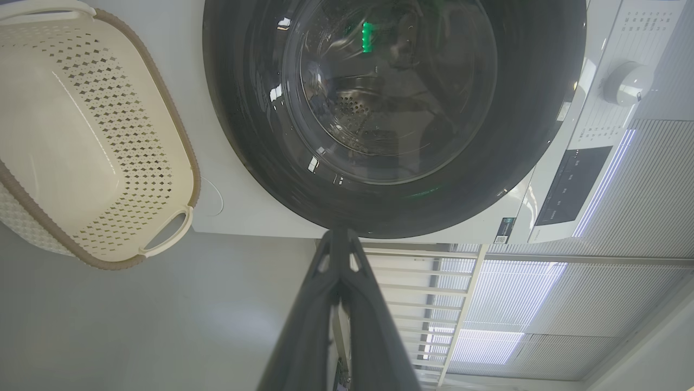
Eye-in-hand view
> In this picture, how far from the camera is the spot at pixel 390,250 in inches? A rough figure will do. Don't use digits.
seventy inches
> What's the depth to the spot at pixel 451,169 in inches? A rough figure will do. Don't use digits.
sixteen inches
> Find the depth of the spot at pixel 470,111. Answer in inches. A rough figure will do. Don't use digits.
fifteen inches
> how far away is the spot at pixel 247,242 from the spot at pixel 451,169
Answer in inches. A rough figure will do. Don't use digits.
twenty-eight inches
